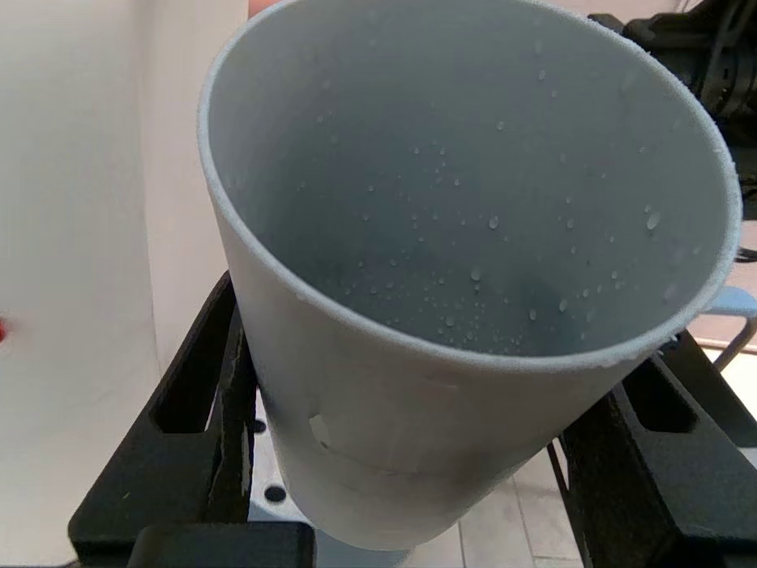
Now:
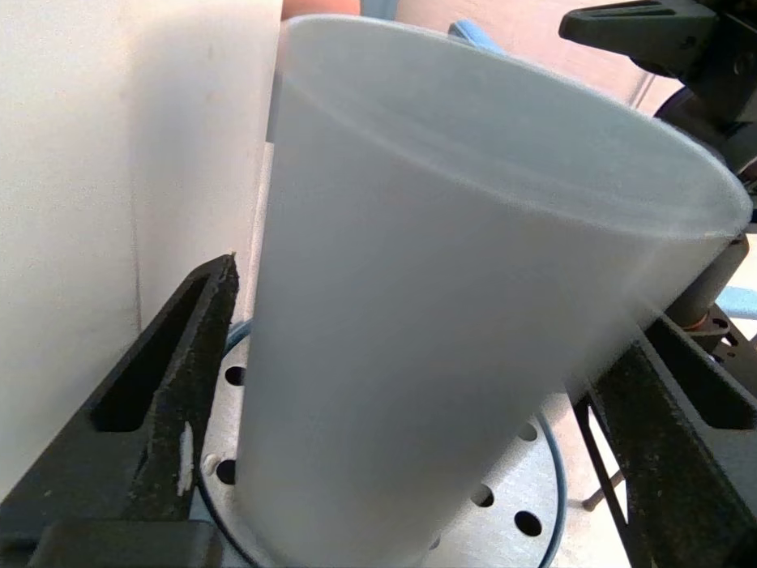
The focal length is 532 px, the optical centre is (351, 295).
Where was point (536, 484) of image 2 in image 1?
hidden
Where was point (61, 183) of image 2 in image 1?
[107, 263]
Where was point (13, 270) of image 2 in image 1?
[83, 310]
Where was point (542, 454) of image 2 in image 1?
hidden
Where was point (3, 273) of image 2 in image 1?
[78, 312]
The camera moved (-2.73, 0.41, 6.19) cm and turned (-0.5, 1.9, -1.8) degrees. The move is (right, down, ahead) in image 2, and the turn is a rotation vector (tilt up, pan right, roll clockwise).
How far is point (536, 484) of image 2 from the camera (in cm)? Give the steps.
Same point in image 1: hidden, so can't triangulate
Depth by eye ≈ 16.3 cm
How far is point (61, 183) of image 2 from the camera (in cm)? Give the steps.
Same point in image 1: (107, 263)
Lens distortion: small
With the camera's turn undone = (107, 263) rotated by (0.5, -1.9, 1.8) degrees = (86, 250)
Shift in y = 250 - 183 = 67 px
Pixels from centre = 250 - 295 = -45 px
Depth = (focal length · move down - pixels from centre · move ahead) / shift = (532 · 0.41 - (-45) · 6.19) / 67 = (218.12 - (-278.55)) / 67 = 496.67 / 67 = 7.4 cm
